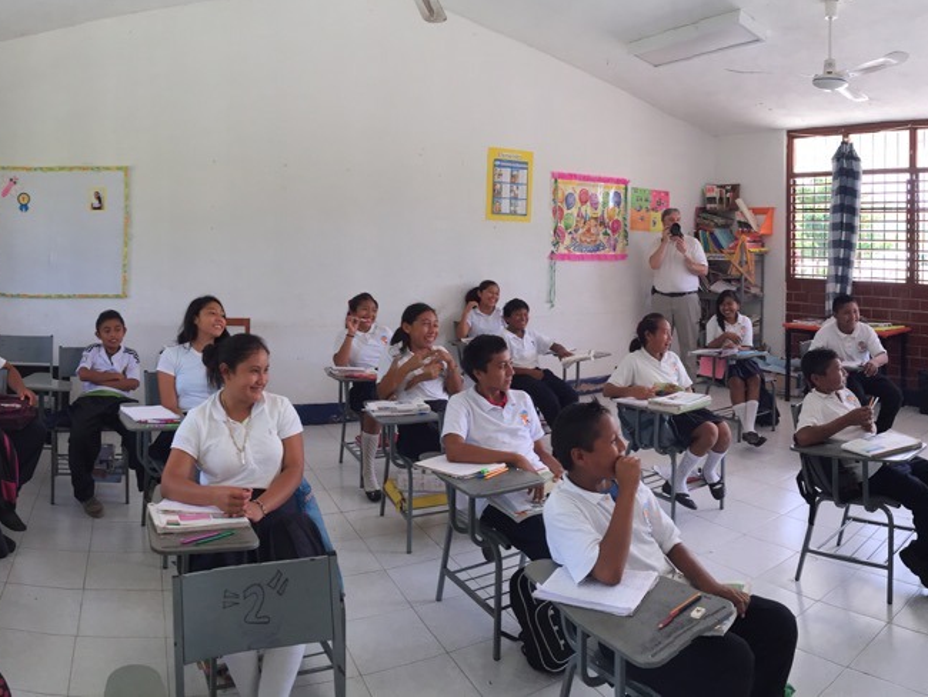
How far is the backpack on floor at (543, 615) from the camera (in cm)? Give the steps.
Endpoints: (521, 569), (554, 674)
Physical span: about 37.1 cm
Span in pixels = sqrt((554 - 521)^2 + (674 - 569)^2) = 110 px
Focal length: about 890 px
Depth = focal length * physical span / span in pixels = 890 * 37.1 / 110 = 300.2 cm
